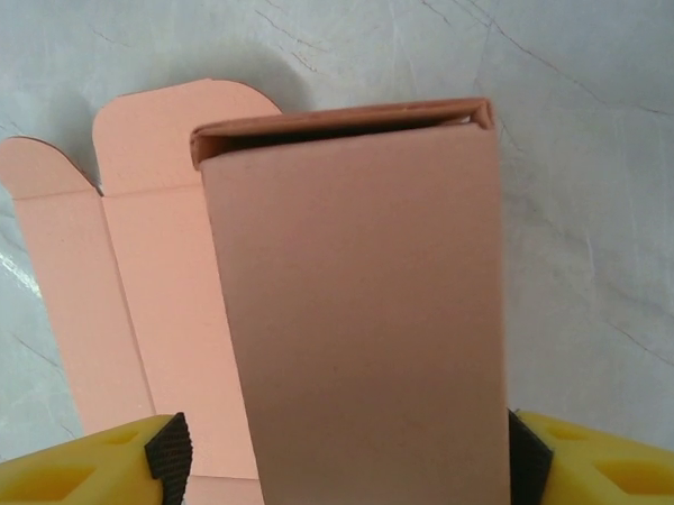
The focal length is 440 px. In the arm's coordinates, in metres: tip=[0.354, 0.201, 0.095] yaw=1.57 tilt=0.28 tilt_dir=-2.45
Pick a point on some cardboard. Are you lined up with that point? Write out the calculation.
Cardboard: at (356, 218)
Spot straight below the gripper: (340, 437)
Offset right in the image ≈ 0.007 m
Offset up in the image ≈ 0.049 m
Image right, in the arm's axes = (cos(yaw), sin(yaw)) = (cos(1.57), sin(1.57)) = (0.001, 1.000)
Image up, in the arm's axes = (-sin(yaw), cos(yaw)) = (-1.000, 0.001)
Move = offset right * image right + offset up * image up = 0.007 * (0.001, 1.000) + 0.049 * (-1.000, 0.001) = (-0.049, 0.007) m
New position = tip + move = (0.354, 0.201) + (-0.049, 0.007) = (0.305, 0.208) m
Length of the move = sqrt((-0.049)^2 + 0.007^2) = 0.049 m
Lined up (within 0.02 m)? 0.049 >= 0.02, so no
